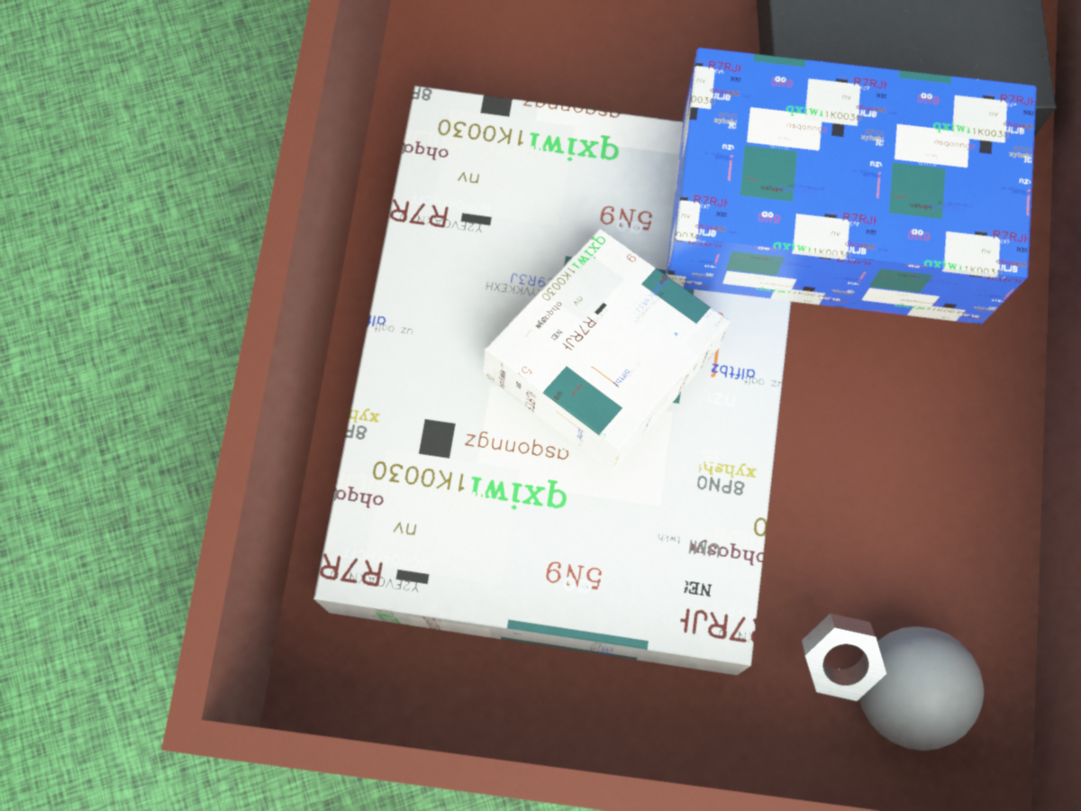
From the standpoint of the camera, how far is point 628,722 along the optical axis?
0.680 metres

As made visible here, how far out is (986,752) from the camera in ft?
2.215

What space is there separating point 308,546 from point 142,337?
5.74 inches

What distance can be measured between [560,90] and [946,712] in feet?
1.260

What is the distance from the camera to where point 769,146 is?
25.00 inches

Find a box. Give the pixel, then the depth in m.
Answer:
(491, 472), 0.663 m

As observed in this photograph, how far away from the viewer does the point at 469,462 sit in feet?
2.181

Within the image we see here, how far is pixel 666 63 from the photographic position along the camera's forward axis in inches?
30.64

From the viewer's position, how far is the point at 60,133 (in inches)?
30.36

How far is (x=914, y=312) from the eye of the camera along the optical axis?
679 mm

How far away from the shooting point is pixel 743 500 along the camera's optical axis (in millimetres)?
659

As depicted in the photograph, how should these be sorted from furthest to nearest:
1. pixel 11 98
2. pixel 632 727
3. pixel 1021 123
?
pixel 11 98 > pixel 632 727 > pixel 1021 123

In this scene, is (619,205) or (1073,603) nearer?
(1073,603)

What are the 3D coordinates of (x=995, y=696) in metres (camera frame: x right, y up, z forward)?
(0.222, -0.142, 0.683)

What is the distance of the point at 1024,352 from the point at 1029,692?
0.175 m

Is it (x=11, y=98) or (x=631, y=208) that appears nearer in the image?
(x=631, y=208)

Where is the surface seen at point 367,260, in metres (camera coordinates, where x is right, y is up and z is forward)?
(-0.092, 0.077, 0.747)

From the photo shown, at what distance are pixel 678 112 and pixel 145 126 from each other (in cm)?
29.4
